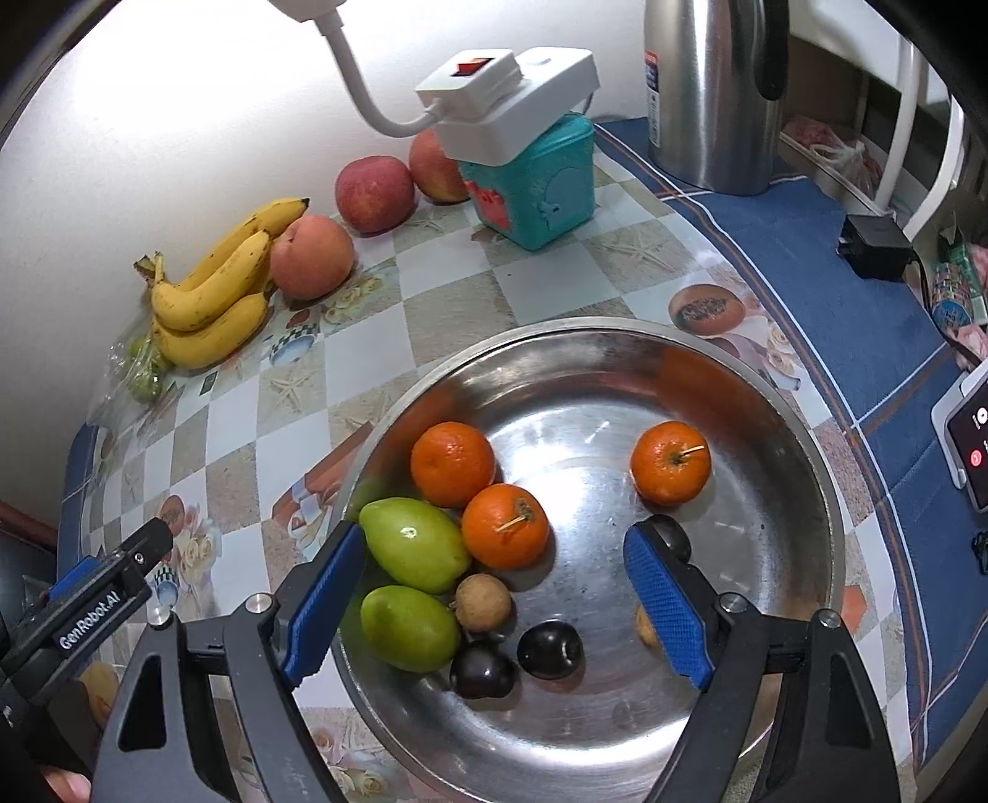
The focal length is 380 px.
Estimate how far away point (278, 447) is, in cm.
23.1
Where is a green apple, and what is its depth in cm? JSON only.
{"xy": [413, 539], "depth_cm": 15.1}
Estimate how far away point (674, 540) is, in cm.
13.8
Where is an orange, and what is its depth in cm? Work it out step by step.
Location: (454, 464)
Edges: (420, 490), (483, 436)
Apparent span = sqrt((483 - 420)**2 + (490 - 436)**2) = 83 px
Physical span ~ 3.8 cm
Depth = focal length * physical span / apparent span = 380 * 3.8 / 83 = 17.4 cm
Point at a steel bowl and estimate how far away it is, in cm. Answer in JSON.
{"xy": [564, 397], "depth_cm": 19.2}
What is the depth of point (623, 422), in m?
0.183
